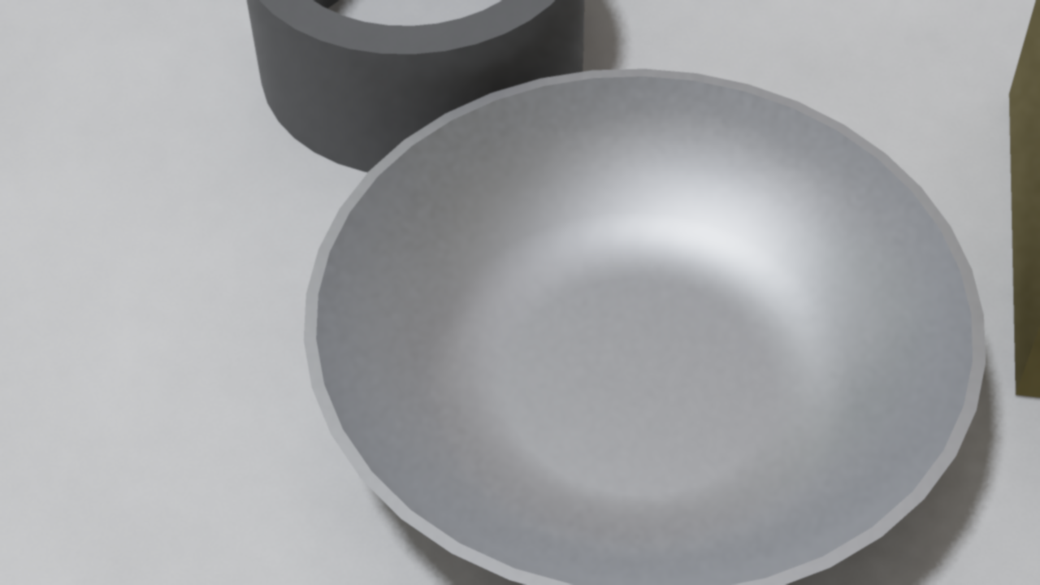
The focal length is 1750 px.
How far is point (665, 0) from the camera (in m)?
0.546
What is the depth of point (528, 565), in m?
0.395
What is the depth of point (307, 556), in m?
0.422
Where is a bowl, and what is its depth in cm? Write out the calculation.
Position in the image: (644, 333)
Edge pixels: (304, 326), (984, 326)
Apparent span = 984 − 304 = 680 px
Physical span ≈ 16.3 cm
Distance = focal length × physical span ÷ apparent span = 1750 × 16.3 ÷ 680 = 41.9 cm
